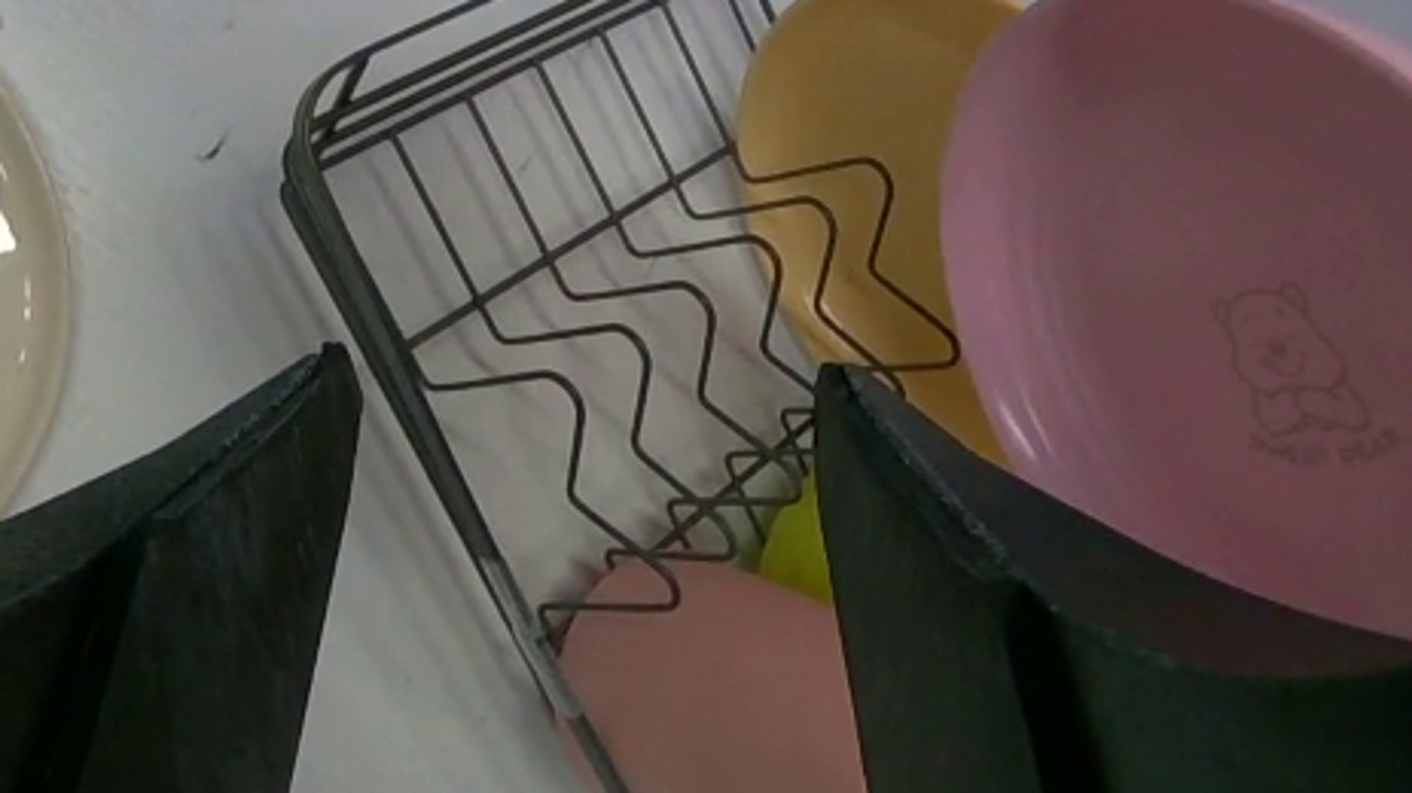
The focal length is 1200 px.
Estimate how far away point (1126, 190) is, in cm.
29.2
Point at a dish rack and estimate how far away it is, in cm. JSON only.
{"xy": [516, 178], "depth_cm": 42.8}
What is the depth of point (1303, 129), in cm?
23.5
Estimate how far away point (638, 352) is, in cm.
44.8
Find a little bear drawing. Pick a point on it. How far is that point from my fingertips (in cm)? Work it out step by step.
Where the fingertips would meet: pixel (582, 381), depth ≈ 14.9 cm
Little bear drawing: pixel (1288, 361), depth ≈ 27.0 cm
Forward = object depth - fingertip depth = 27.0 - 14.9 = 12.1 cm
Right of the fingertips ≈ 15.6 cm
Down from the fingertips ≈ 1.0 cm
Total distance = √(forward² + right² + down²) = √(12.1² + 15.6² + 1.0²) = 19.8 cm
